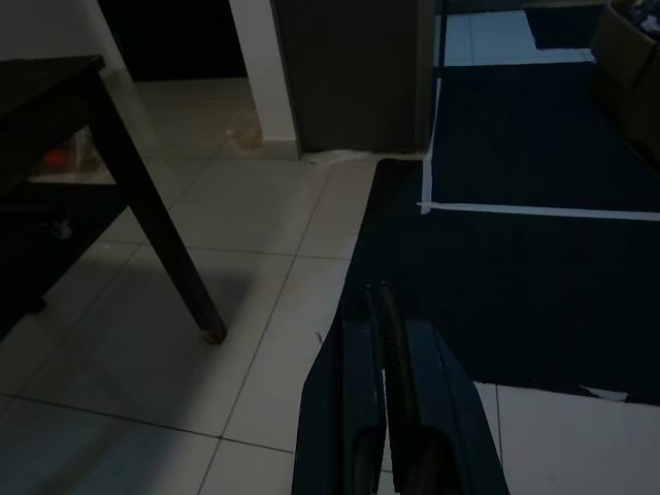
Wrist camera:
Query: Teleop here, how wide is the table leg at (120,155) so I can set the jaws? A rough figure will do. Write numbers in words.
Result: five centimetres
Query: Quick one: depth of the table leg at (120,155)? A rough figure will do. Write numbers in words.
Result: seventy-one centimetres
